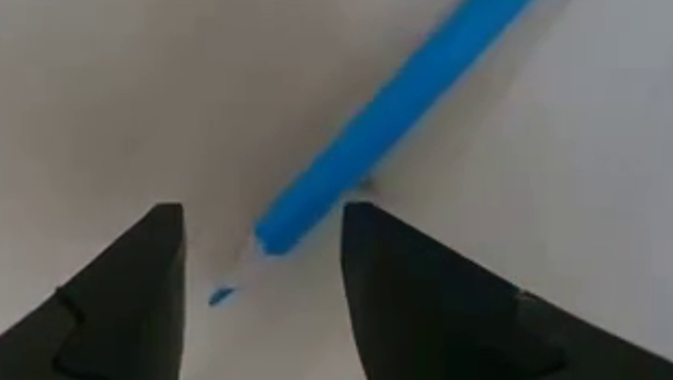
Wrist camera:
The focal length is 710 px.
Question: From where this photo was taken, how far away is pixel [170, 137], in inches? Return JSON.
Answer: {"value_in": 4.6}

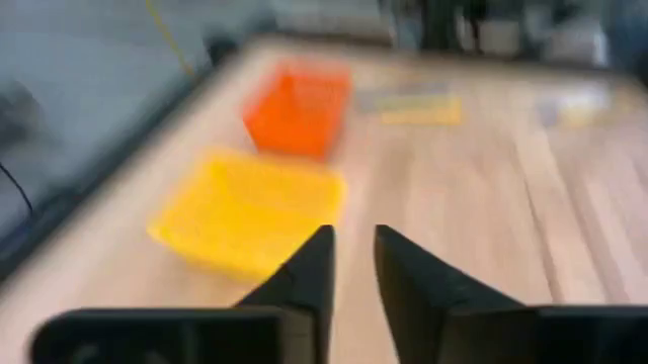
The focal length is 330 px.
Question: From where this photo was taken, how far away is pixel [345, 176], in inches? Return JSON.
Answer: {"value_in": 16.0}

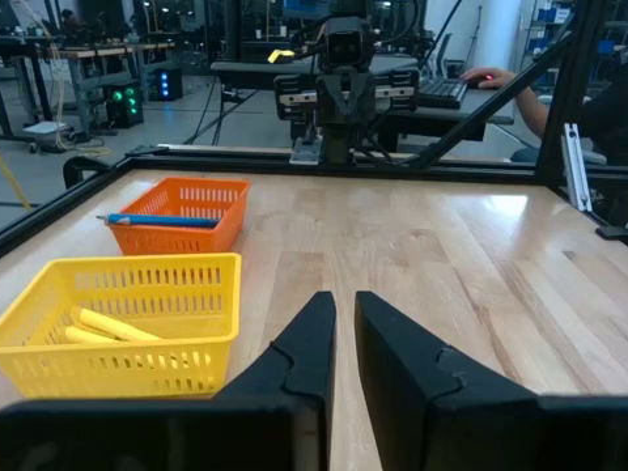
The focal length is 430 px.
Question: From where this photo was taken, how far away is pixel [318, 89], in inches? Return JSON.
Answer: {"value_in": 20.9}

